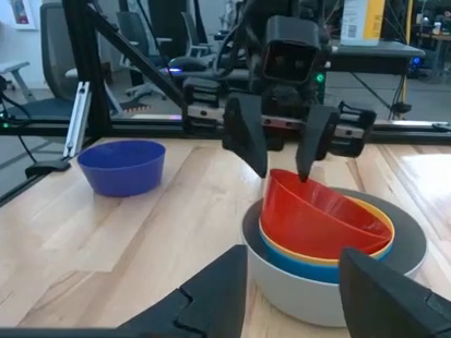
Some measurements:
Determine whether the red bowl at (317, 222) is within 22 cm of the end-effector fingertips.
Yep.
how far left-right is the yellow bowl at (368, 206) relative to the hand
Use a full sentence.
Measured left/right from the fingertips, the yellow bowl at (368, 206) sits 7.6 cm to the right.
Compute the distance along the gripper's forward axis from the finger tips to the yellow bowl at (368, 206). Use a full sentence.
Projected onto the approach axis, the distance from the fingertips to the yellow bowl at (368, 206) comes to 18.5 cm.
Estimate how far the dark blue bowl at (118, 180) sits to the left or right of the gripper tips. Use a full sentence.
The sideways correction needed to align the end effector with the dark blue bowl at (118, 180) is 20.0 cm to the left.
